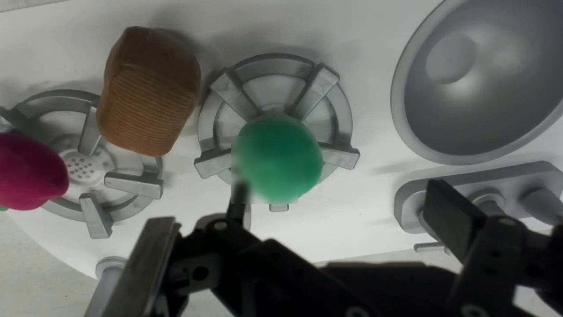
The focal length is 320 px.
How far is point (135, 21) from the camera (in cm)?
23.2
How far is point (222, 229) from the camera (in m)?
0.11
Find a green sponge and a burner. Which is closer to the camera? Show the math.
Green sponge: at (282, 159), depth: about 19.7 cm
Burner: at (317, 90), depth: about 24.2 cm
Depths: 19.7 < 24.2
Closer: green sponge
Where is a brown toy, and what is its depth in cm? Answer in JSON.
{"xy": [149, 92], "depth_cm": 19.3}
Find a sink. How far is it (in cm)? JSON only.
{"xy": [444, 119], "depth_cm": 28.1}
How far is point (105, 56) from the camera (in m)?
0.24
